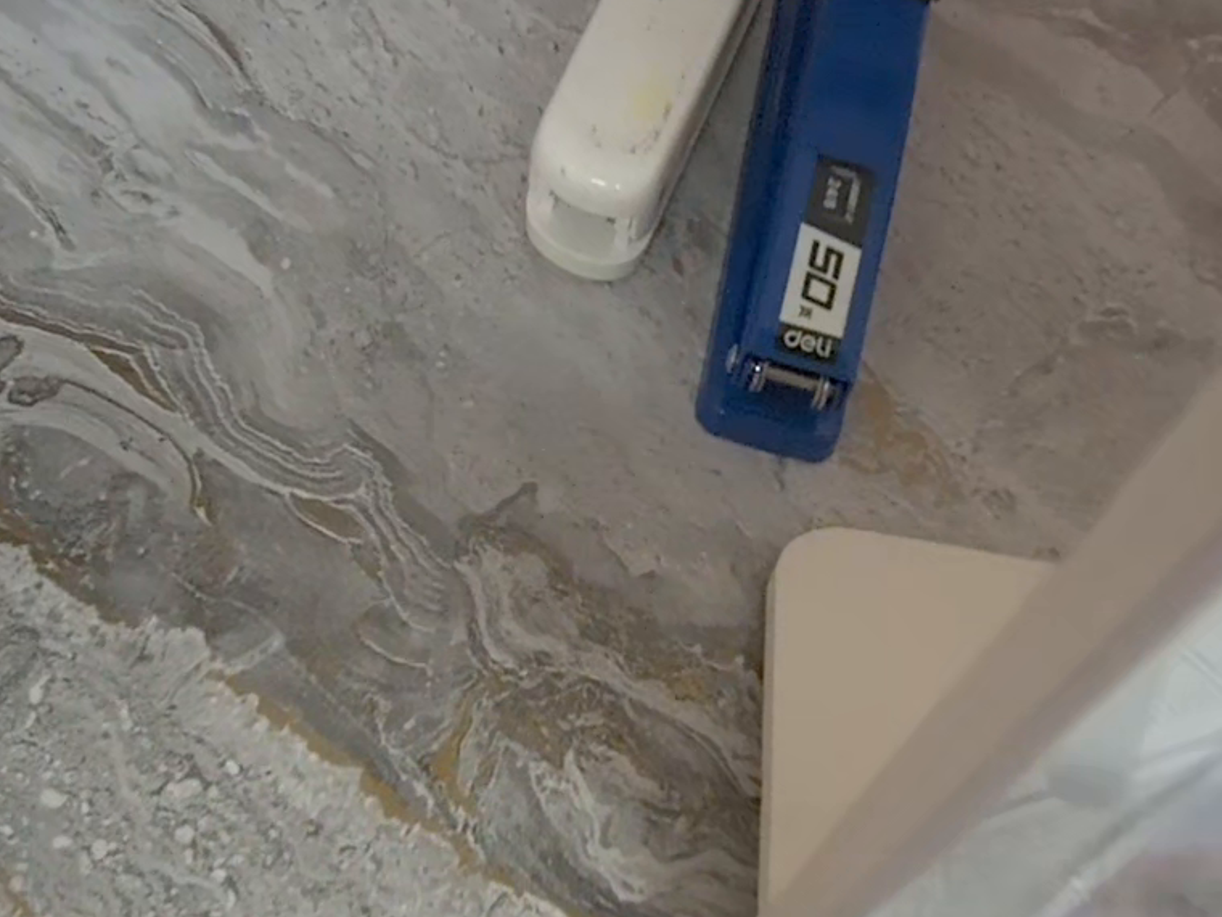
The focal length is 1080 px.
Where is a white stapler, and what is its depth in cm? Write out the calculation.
Location: (655, 52)
Edges: (593, 12), (729, 76)
Size in the image = sqrt((729 - 593)^2 + (76 - 12)^2) = 150 px
Physical size ≈ 3.1 cm
Depth = focal length * physical size / size in the image = 1080 * 3.1 / 150 = 22.3 cm
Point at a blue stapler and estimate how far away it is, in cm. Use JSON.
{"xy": [811, 171], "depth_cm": 21.9}
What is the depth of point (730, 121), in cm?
26.9
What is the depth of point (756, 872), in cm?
21.1
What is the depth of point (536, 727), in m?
0.215
